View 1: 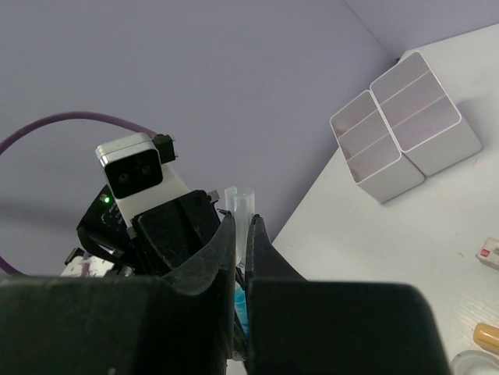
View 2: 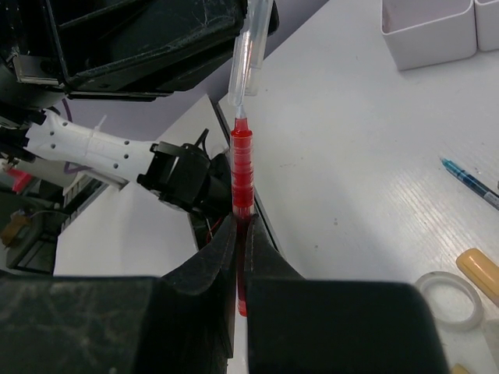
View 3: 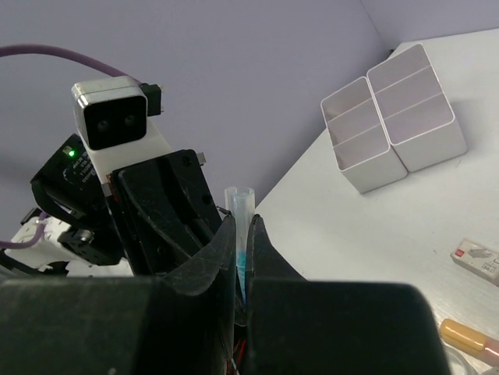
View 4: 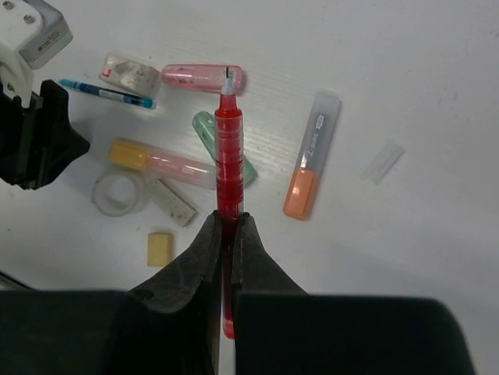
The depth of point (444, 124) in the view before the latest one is 470 millimetres.
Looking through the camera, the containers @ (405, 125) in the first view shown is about 500 millimetres away.
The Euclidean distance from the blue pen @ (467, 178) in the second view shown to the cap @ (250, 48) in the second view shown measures 305 millimetres.
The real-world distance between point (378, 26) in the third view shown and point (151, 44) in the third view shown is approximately 589 millimetres.
